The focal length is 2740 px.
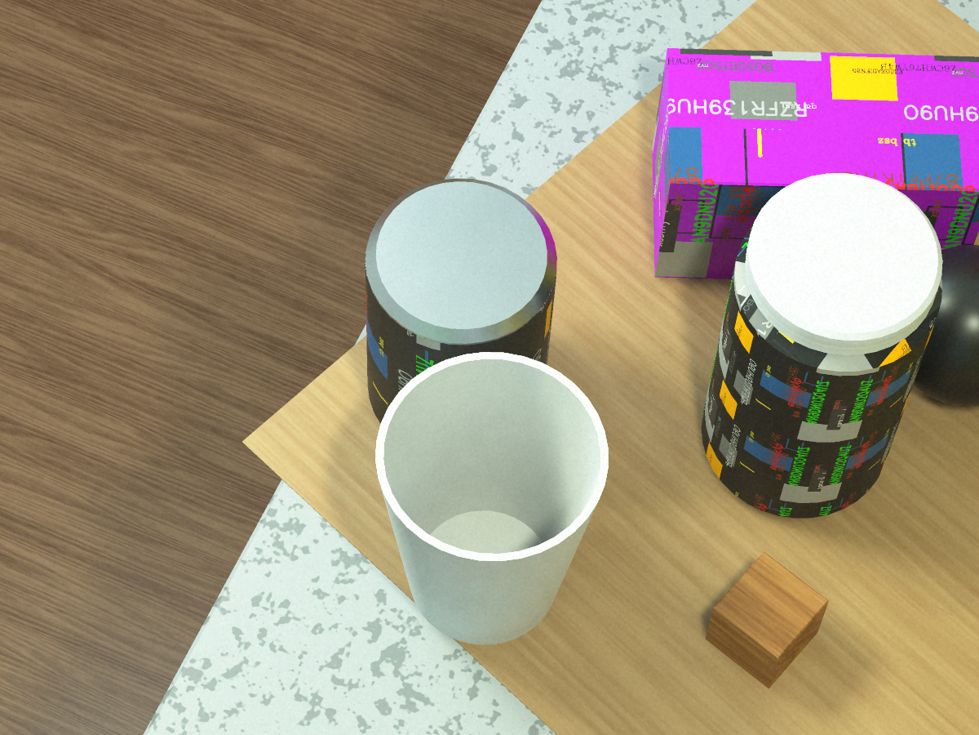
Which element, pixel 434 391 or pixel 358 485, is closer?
pixel 434 391

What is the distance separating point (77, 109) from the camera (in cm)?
197.5

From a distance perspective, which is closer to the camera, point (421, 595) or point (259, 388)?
point (421, 595)

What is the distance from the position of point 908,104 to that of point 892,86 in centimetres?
1.0

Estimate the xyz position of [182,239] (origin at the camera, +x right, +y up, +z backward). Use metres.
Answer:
(-0.216, 0.090, -1.926)

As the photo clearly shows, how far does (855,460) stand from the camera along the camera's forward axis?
42.57 inches

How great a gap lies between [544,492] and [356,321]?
821mm

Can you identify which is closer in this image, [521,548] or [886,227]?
[886,227]

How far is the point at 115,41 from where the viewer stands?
2.00 m

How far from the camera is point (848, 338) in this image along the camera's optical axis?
99.4 centimetres

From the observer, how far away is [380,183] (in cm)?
195.3

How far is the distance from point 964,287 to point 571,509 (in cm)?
18.6

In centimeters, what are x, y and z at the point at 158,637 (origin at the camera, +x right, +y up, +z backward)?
(-21.5, -17.5, -178.3)

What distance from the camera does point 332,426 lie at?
3.742ft

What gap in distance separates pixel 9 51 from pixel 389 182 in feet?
0.98

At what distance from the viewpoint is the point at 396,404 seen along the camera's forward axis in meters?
1.02

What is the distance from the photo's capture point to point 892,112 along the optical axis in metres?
1.13
